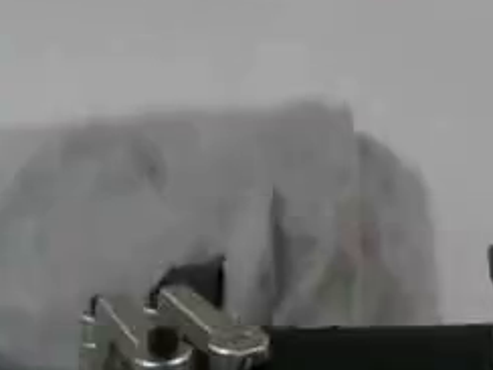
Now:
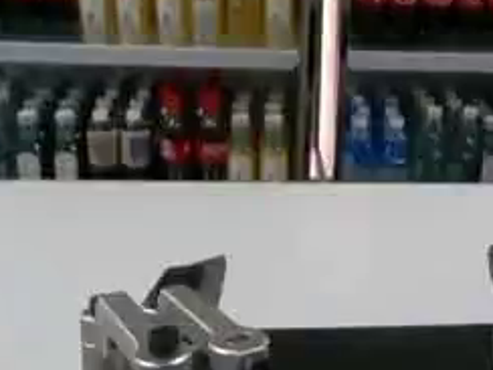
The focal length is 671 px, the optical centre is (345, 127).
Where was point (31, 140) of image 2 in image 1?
out of view
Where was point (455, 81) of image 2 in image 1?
out of view
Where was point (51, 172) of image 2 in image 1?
out of view
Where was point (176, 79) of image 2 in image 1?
out of view
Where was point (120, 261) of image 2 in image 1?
out of view
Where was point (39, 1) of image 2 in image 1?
out of view
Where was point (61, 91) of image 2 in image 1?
out of view
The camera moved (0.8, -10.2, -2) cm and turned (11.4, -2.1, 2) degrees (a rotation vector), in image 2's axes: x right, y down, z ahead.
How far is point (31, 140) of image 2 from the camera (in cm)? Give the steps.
In image 1: out of view, so can't triangulate
Estimated depth ≈ 136.1 cm
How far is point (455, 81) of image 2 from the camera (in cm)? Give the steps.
In image 1: out of view, so can't triangulate
Estimated depth ≈ 160.4 cm
